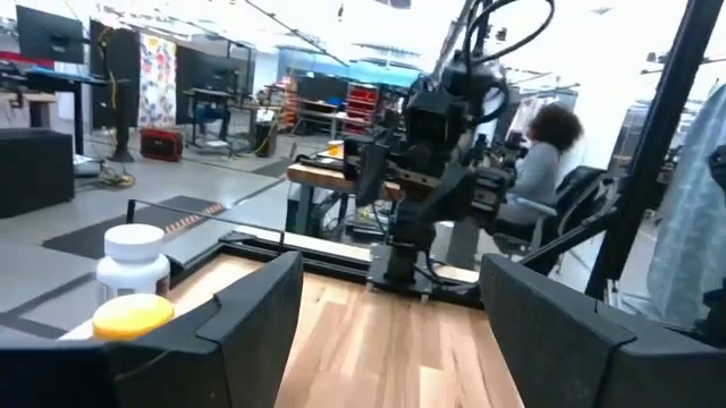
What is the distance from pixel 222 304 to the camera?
71 millimetres

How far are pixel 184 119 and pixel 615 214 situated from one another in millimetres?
5763

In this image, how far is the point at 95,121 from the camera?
4190 millimetres

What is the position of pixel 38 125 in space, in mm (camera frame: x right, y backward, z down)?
(-2821, -3130, -703)

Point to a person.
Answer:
[547, 147]

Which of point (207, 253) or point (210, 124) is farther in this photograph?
point (210, 124)

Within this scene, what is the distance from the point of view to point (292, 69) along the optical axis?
17.194ft

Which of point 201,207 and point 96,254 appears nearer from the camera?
point 96,254

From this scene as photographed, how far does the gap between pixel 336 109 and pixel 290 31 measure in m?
1.206

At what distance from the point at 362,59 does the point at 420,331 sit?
16.289 ft

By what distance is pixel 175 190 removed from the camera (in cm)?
376.1

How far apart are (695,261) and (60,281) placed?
3737 millimetres

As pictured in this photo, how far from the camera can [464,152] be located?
392mm

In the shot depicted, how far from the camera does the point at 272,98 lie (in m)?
5.389

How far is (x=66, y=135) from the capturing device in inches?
116.94

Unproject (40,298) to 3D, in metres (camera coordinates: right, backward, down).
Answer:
(-1.636, -1.828, 0.464)

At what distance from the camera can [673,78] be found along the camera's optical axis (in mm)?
561
